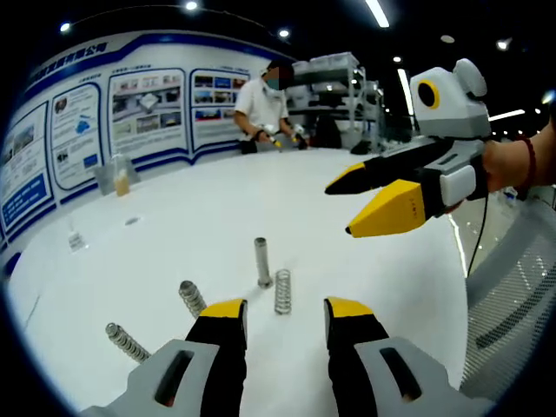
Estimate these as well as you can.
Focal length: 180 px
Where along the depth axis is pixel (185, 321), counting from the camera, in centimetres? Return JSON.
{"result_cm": 14}
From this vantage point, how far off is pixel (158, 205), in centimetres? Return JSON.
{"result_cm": 43}
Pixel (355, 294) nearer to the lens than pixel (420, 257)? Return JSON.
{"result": true}
